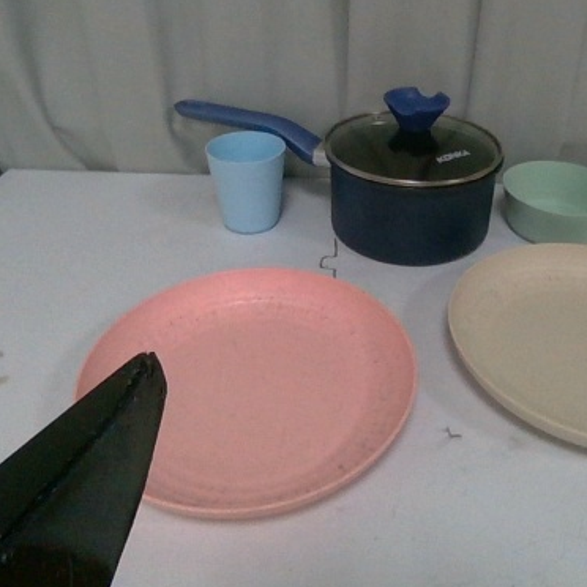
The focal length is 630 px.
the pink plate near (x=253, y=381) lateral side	left
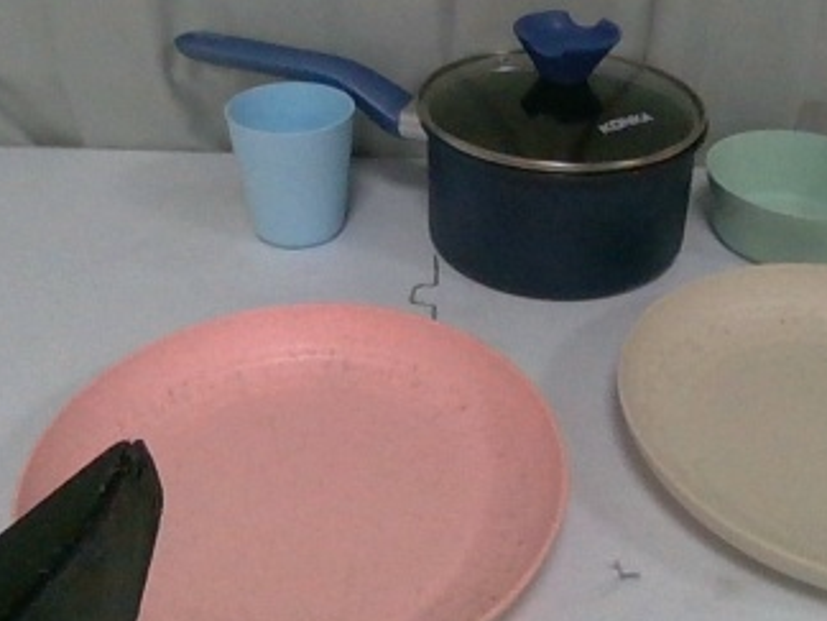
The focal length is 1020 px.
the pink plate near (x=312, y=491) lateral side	left
